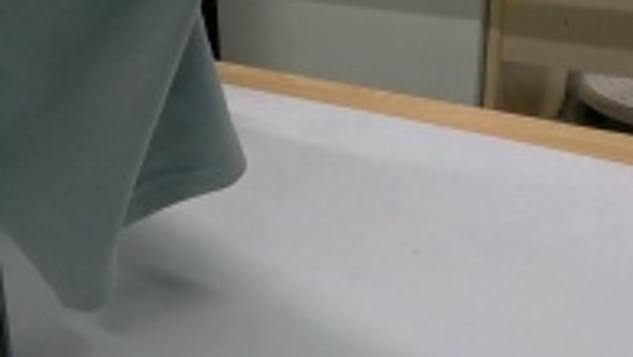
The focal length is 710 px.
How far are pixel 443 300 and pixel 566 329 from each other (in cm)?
5.3

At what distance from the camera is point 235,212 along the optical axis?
1.314 ft

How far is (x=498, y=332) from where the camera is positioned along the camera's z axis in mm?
299

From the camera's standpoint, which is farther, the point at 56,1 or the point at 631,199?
the point at 631,199

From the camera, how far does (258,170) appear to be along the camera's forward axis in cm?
44.9

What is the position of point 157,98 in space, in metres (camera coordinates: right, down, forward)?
(-0.058, -0.029, 0.255)

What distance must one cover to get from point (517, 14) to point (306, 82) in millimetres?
969

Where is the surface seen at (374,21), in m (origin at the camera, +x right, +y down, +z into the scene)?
(0.130, -0.353, 1.602)

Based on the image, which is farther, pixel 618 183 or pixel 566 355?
pixel 618 183

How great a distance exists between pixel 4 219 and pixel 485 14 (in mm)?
1353

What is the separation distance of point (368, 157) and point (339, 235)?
0.10 meters

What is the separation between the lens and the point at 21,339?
0.30 m

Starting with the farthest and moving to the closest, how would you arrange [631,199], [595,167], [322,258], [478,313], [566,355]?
1. [595,167]
2. [631,199]
3. [322,258]
4. [478,313]
5. [566,355]

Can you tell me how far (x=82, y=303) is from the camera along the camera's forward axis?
0.28 meters

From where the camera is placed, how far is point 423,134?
0.49m

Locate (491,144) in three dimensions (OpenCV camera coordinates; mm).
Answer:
(115, -22, 470)

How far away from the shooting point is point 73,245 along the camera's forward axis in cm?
27.0

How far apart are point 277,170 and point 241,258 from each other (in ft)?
0.34

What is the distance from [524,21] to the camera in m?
1.49

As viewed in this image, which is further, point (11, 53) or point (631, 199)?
point (631, 199)

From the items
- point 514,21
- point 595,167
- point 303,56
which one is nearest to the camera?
point 595,167

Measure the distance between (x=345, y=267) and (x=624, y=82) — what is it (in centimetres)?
178.8

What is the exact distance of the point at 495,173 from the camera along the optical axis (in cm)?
43.1
